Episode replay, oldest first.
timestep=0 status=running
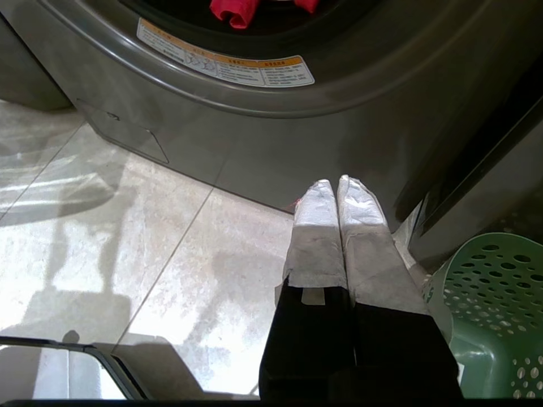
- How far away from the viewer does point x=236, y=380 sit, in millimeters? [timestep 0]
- 633 mm
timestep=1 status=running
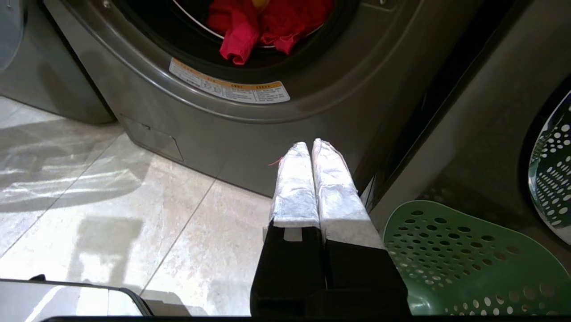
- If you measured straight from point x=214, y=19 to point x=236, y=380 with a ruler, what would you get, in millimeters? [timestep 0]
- 560 mm
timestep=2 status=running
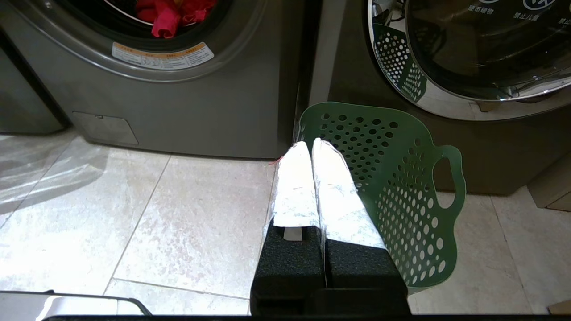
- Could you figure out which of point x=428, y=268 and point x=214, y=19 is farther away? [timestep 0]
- point x=428, y=268
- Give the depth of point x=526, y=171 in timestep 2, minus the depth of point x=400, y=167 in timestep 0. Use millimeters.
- 313 mm
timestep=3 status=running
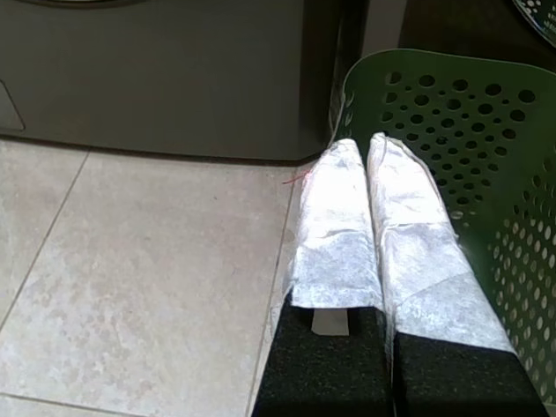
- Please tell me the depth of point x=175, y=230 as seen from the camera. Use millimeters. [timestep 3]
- 879 mm
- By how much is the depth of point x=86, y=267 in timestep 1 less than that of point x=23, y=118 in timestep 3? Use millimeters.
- 239 mm
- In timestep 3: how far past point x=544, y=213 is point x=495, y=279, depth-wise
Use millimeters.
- 116 mm
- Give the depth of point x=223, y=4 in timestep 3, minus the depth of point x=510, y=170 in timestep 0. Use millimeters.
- 299 mm
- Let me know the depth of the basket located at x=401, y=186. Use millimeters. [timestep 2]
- 689 mm
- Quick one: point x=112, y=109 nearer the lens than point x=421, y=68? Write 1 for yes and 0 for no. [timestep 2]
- 0
